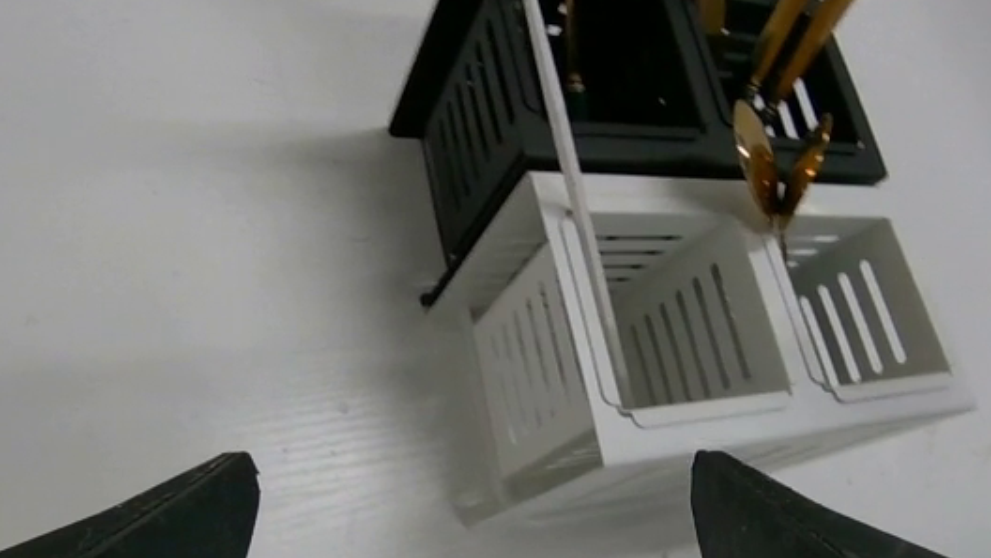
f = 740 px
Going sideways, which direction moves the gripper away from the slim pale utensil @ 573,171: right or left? left
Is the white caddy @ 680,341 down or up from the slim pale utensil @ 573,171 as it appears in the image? down
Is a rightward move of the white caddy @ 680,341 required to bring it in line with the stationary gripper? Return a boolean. false
